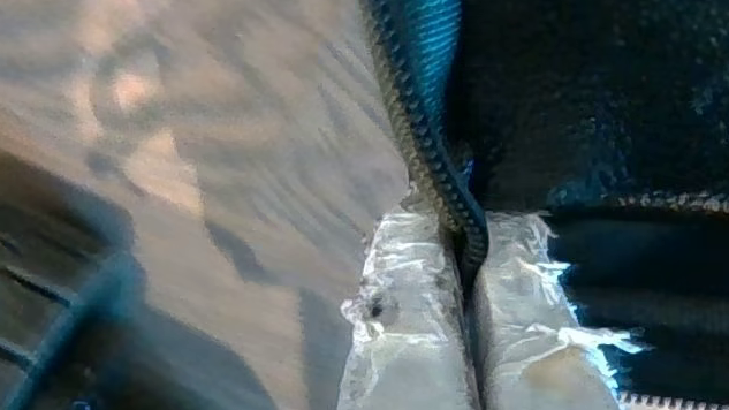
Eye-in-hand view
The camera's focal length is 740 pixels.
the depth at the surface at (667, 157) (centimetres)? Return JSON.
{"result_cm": 24.0}
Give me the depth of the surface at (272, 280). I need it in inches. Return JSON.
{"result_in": 12.2}
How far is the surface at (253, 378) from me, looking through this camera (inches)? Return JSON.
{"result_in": 13.5}
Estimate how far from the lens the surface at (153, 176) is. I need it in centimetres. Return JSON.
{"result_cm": 29.4}
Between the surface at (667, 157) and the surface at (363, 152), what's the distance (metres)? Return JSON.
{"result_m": 0.103}
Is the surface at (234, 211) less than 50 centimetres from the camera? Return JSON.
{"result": true}
